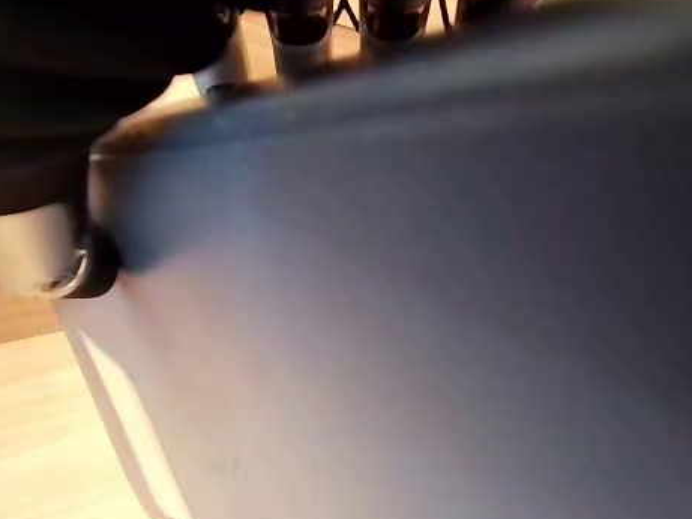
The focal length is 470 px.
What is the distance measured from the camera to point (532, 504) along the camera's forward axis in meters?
0.06

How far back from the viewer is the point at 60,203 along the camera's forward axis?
0.07 m

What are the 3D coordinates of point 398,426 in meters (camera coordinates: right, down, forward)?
(0.008, 0.025, 0.070)

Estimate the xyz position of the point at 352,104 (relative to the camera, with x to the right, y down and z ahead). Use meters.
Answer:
(0.001, -0.016, 0.049)

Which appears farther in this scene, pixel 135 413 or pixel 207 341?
pixel 135 413

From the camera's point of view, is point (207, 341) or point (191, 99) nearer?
point (191, 99)

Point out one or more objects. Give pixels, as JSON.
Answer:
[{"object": "folder", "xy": [503, 333]}]

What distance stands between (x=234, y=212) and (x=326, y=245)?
0.02 m

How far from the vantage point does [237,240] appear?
7.1cm

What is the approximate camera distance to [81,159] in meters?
0.07

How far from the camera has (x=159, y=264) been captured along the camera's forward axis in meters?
0.09

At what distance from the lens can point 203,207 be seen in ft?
0.24

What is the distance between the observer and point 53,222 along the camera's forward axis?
0.223ft

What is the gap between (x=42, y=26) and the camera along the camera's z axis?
0.146 feet

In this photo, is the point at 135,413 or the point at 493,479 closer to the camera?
the point at 493,479

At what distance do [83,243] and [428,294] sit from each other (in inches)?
2.34

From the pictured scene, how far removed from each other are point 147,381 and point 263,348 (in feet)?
0.21
